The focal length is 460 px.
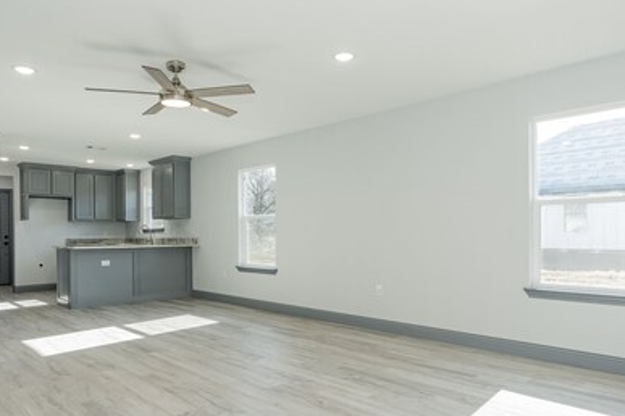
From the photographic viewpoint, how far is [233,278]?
7123 millimetres

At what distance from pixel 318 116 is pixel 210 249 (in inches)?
130

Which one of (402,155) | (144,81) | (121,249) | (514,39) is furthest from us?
(121,249)

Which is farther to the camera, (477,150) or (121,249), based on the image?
(121,249)

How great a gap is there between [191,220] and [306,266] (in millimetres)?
2942

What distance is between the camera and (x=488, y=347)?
4.19 metres

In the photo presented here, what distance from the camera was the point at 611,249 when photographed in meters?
3.67

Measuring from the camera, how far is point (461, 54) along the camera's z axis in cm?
359

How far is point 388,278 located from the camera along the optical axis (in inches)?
199

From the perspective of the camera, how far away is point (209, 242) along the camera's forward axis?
7.64 metres

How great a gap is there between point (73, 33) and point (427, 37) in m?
2.39

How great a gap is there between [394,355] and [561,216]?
1.85 m

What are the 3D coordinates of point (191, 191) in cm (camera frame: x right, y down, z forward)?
(-212, -28, 801)

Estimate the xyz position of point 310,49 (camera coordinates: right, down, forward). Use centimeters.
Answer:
(-2, -116, 347)

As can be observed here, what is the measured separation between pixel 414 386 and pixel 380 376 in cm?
32

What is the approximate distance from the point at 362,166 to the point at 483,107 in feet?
4.93

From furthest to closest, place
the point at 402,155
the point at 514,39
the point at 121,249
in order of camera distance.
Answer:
the point at 121,249 → the point at 402,155 → the point at 514,39

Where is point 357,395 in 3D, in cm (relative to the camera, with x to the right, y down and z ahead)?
(30, 128, 305)

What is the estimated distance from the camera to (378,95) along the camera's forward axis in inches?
183

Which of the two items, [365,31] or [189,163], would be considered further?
[189,163]

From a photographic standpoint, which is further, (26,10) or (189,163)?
(189,163)

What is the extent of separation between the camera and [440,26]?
3125mm

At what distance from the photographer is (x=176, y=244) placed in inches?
309
